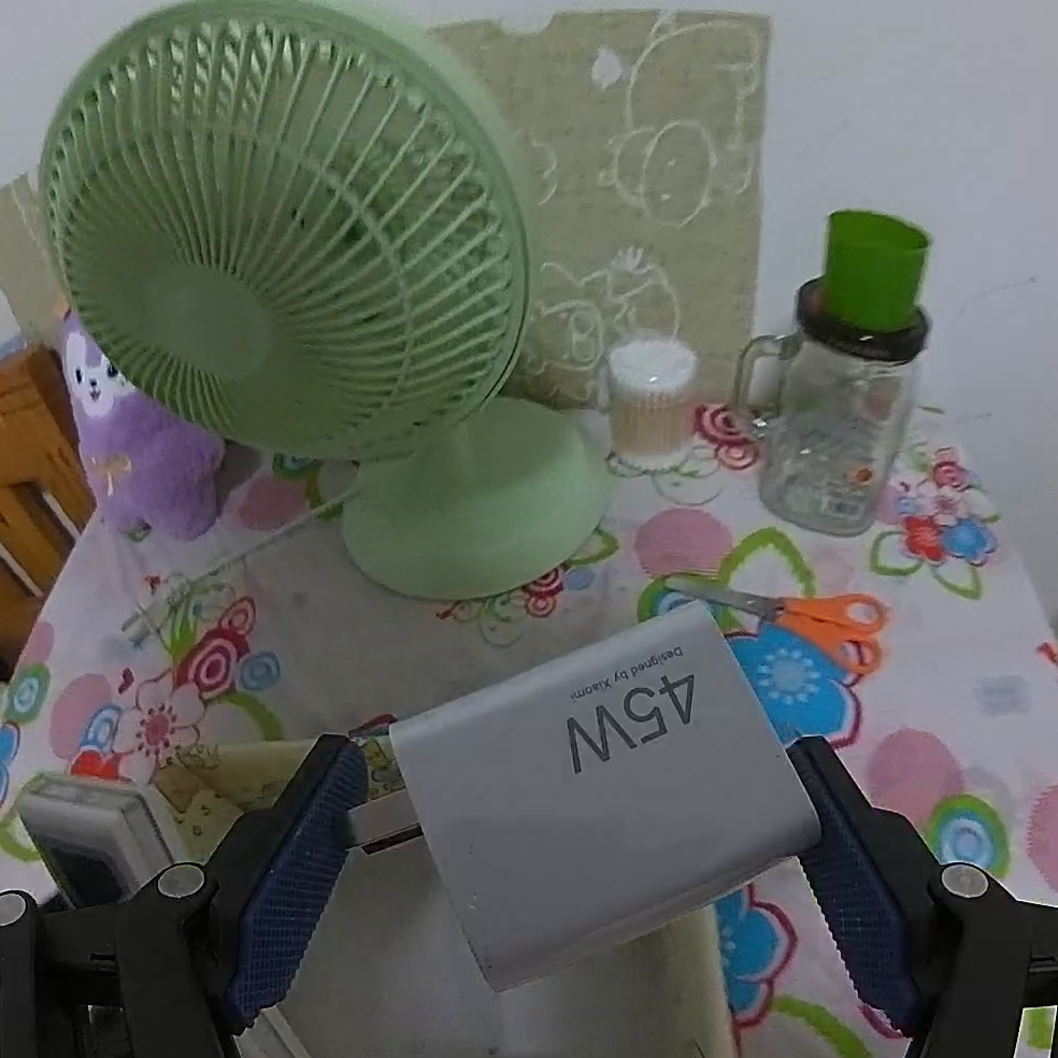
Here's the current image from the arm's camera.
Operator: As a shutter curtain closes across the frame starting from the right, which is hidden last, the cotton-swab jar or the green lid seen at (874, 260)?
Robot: the cotton-swab jar
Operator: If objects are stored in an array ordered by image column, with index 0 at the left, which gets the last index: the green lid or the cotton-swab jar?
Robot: the green lid
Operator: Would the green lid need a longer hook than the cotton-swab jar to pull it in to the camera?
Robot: no
